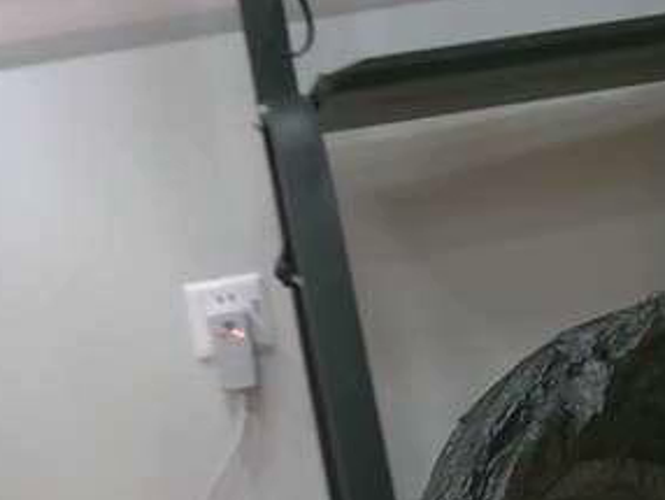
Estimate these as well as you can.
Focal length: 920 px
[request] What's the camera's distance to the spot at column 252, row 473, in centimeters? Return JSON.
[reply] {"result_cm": 101.1}
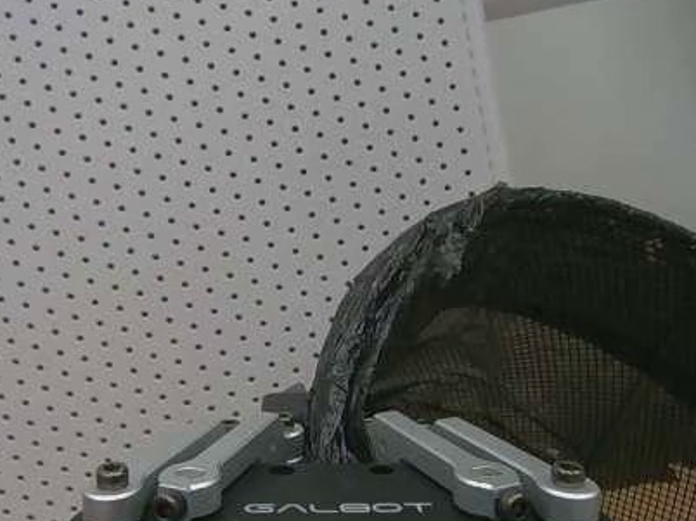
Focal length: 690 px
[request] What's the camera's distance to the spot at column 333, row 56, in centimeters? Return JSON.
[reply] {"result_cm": 48.5}
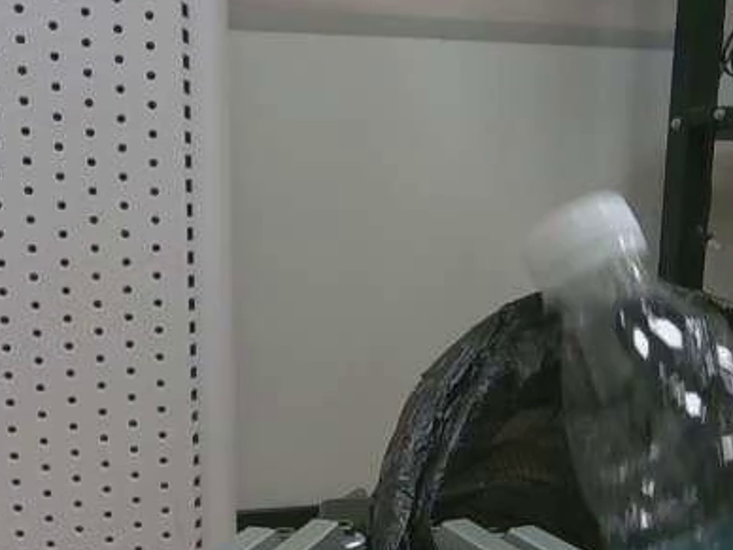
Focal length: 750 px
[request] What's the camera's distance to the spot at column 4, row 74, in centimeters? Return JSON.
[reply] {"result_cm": 39.6}
